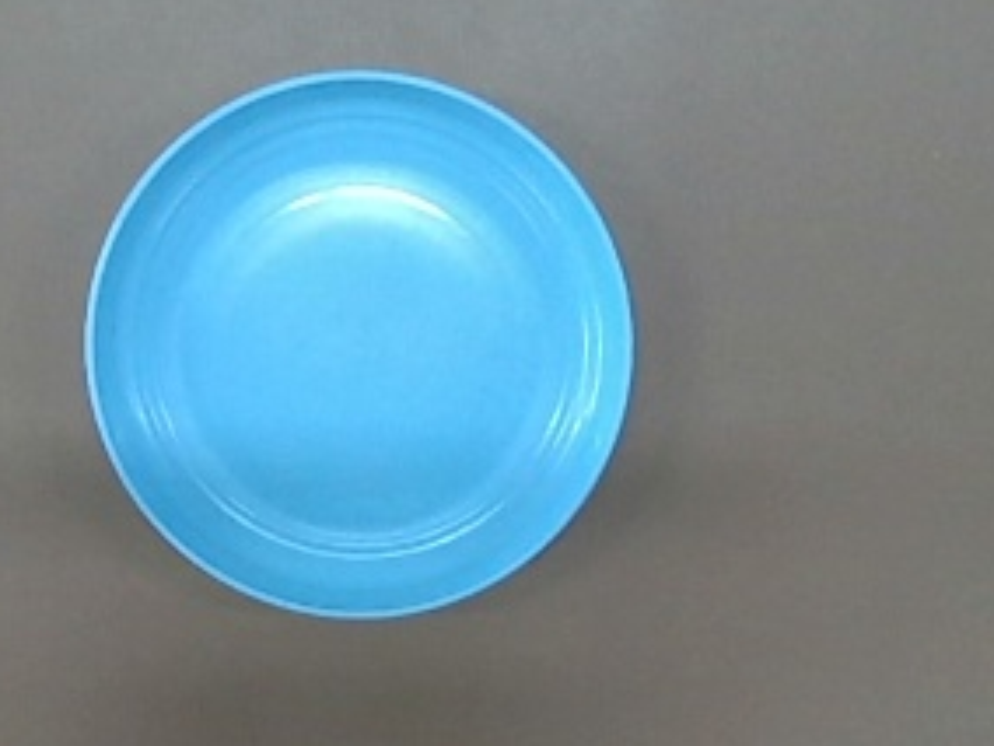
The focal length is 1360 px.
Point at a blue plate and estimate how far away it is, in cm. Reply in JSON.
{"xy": [358, 348], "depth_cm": 51.0}
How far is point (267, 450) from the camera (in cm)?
51.8
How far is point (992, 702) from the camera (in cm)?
54.5
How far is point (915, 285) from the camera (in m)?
0.51
